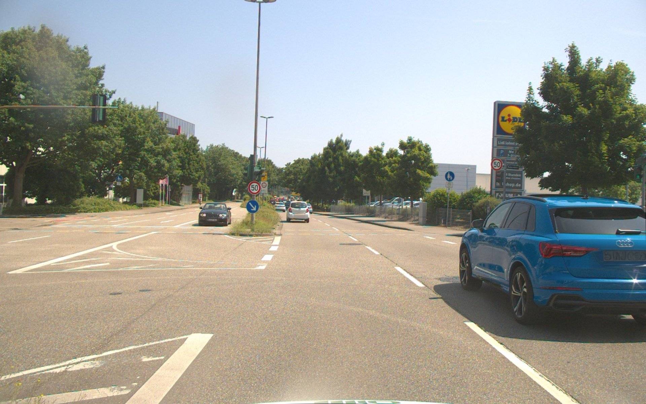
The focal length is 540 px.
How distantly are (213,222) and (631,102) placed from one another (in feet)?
74.1

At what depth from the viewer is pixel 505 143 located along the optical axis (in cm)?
3437

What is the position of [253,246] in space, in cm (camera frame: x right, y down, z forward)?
(-252, 152, 1832)

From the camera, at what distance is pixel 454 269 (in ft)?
39.8

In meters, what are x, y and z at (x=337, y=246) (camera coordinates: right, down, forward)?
(0.31, 1.53, 18.20)

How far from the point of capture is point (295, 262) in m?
13.3

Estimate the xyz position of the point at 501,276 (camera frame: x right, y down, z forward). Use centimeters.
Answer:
(247, 105, 773)

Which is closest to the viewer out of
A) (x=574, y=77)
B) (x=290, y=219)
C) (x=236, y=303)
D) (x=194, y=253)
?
(x=236, y=303)

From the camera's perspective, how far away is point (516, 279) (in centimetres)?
715

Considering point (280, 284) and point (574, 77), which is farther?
point (574, 77)

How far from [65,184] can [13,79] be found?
42.1 ft

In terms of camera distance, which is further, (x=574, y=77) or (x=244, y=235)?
(x=574, y=77)

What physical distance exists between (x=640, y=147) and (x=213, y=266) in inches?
830

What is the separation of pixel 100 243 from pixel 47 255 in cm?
382

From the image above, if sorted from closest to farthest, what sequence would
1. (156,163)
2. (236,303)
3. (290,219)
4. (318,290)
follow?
(236,303) < (318,290) < (290,219) < (156,163)

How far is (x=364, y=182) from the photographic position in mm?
56982

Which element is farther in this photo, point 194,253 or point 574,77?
point 574,77

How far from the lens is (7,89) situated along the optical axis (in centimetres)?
4500

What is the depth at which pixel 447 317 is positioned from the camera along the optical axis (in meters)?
7.11

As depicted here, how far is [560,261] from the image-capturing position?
6.08m

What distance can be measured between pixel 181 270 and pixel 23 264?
393cm

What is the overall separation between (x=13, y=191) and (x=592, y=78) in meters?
52.9

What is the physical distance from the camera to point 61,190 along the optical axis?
5496cm
